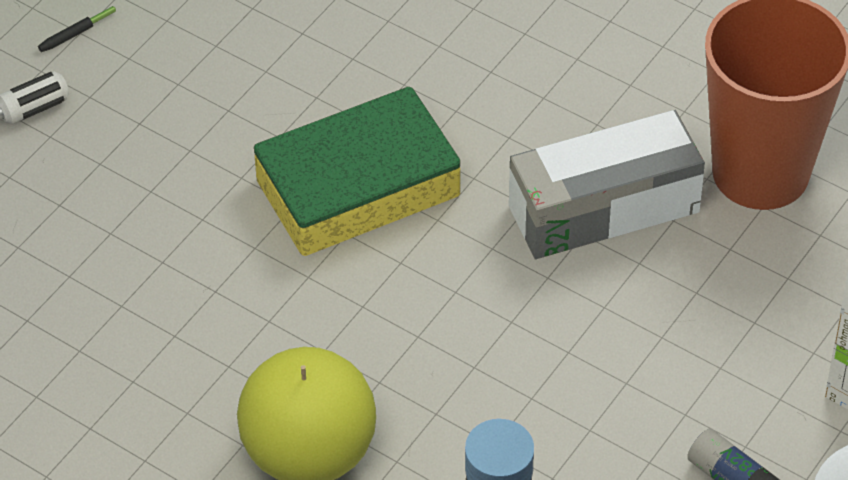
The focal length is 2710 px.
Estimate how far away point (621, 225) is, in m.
1.536
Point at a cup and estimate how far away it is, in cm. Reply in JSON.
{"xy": [764, 128], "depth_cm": 148.7}
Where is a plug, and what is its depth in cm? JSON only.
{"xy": [73, 30], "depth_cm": 163.8}
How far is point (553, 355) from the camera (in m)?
1.492
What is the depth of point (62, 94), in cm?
159.8
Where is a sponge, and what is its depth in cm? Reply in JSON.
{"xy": [357, 170], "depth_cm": 153.4}
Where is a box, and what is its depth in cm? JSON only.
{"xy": [605, 184], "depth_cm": 150.8}
